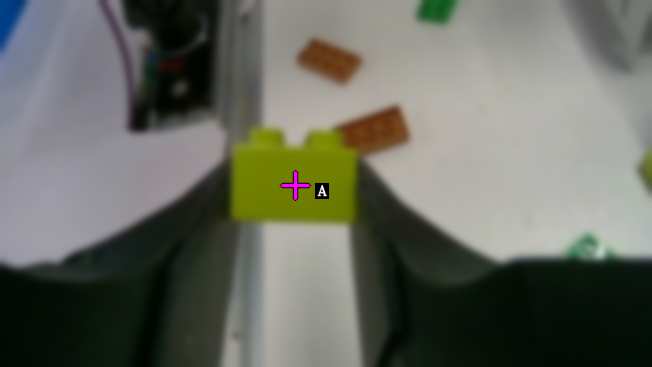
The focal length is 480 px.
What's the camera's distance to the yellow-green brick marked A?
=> 123 mm
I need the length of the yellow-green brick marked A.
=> 32 mm
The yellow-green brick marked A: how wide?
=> 20 mm
